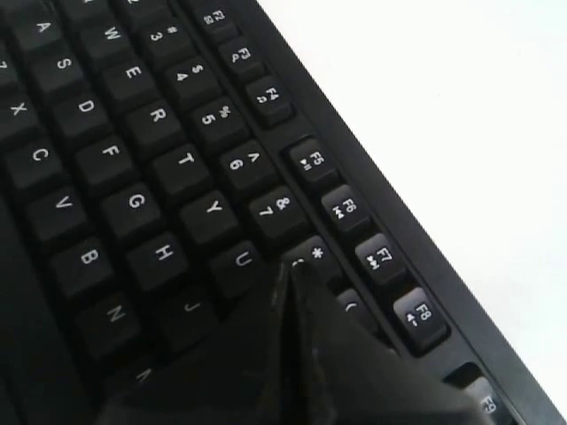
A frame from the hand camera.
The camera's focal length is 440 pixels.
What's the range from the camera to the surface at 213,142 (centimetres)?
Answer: Approximately 14cm
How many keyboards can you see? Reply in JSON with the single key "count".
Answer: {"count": 1}
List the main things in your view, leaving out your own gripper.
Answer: A black keyboard and a white surface
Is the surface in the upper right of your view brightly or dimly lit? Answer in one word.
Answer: Brightly
